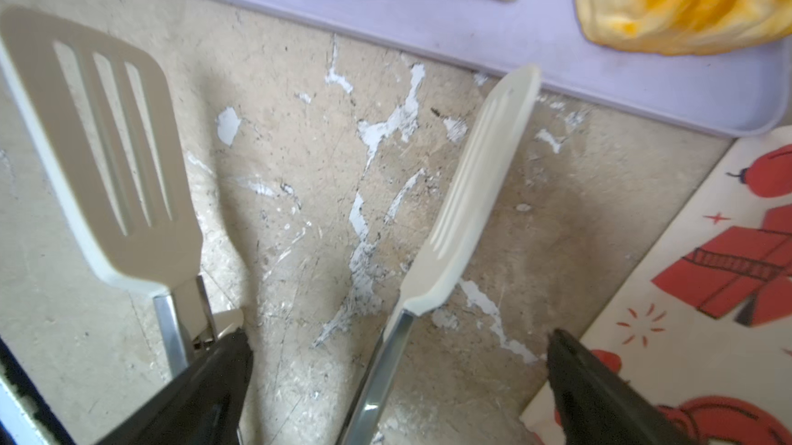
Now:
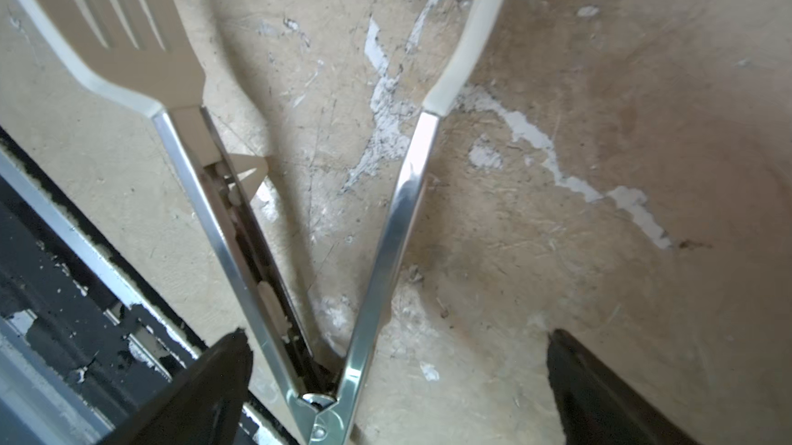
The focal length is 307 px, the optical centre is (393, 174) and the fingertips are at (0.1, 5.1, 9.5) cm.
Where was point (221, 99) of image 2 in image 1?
[208, 248]
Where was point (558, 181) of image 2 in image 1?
[502, 343]
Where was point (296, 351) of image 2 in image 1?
out of view
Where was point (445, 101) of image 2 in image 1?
[425, 310]
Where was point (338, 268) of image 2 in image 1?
[300, 426]
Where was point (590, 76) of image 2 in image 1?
[526, 257]
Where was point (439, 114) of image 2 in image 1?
[416, 314]
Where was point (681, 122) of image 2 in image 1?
[591, 299]
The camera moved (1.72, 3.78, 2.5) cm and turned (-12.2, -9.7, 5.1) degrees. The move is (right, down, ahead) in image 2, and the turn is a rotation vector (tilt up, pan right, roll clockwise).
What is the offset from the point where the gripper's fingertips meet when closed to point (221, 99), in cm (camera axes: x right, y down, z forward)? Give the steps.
Same point in image 1: (208, 248)
Lens distortion: small, but non-square pixels can throw off triangulation
Depth ~ 13.9 cm
Right of the camera ~ -7.8 cm
Down from the camera ~ -3.2 cm
Offset = (right, down, depth) - fingertips = (-7.8, -3.2, 13.9) - (0.1, 5.1, 9.5) = (-7.9, -8.3, 4.4) cm
Between the fingers? no
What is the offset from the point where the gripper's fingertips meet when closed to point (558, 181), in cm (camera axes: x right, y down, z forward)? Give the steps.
Same point in image 1: (502, 343)
Lens distortion: small, but non-square pixels can throw off triangulation
Depth ~ 13.3 cm
Right of the camera = (x - centre x) * depth / focal length = (558 - 393) * 13.3 / 307 = 7.1 cm
Down from the camera = (y - centre y) * depth / focal length = (181 - 174) * 13.3 / 307 = 0.3 cm
Offset = (right, down, depth) - fingertips = (7.1, 0.3, 13.3) - (0.1, 5.1, 9.5) = (7.0, -4.8, 3.8) cm
Between the fingers? no
